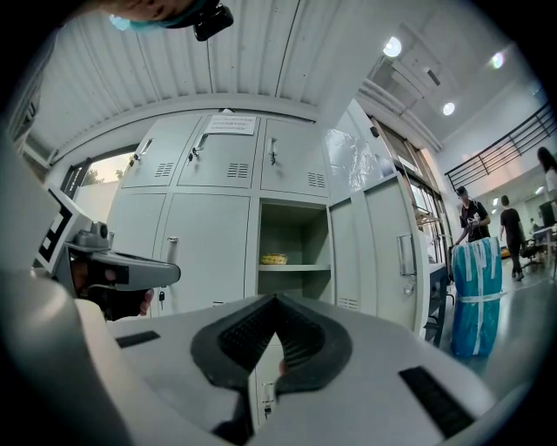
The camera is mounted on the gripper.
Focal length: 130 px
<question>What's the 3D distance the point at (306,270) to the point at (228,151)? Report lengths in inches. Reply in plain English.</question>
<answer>The 3D distance between the point at (306,270) and the point at (228,151) comes to 20.3 inches.</answer>
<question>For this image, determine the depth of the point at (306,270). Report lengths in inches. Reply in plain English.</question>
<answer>The z-distance from the camera to the point at (306,270) is 16.9 inches.</answer>
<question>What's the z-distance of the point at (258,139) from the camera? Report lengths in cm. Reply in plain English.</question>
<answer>The range from the camera to the point at (258,139) is 47.6 centimetres.</answer>
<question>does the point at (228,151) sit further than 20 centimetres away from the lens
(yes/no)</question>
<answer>Yes</answer>
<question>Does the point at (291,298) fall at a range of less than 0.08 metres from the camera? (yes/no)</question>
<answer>No</answer>
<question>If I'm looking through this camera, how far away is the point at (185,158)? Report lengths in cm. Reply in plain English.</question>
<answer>The z-distance from the camera to the point at (185,158) is 39.7 centimetres.</answer>
